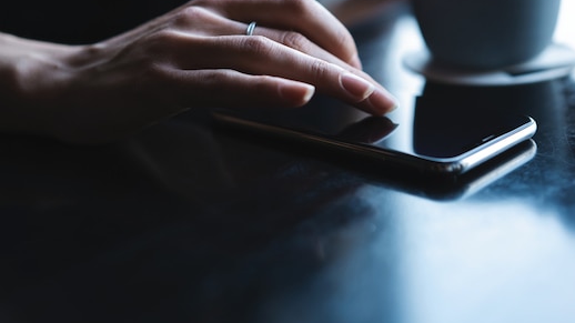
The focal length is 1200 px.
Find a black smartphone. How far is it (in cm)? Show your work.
Location: (392, 133)
Edge pixels: (214, 115), (534, 149)
Span in the image = √((534 - 214)² + (149 - 115)²) = 322 px
Physical span ≈ 15.3 cm
Depth = focal length × physical span / span in the image = 1200 × 15.3 / 322 = 57.0 cm
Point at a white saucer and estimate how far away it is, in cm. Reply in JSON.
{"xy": [504, 77], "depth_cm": 66.5}
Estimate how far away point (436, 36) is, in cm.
68.2
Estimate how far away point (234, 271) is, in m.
0.484
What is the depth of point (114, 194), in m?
0.549
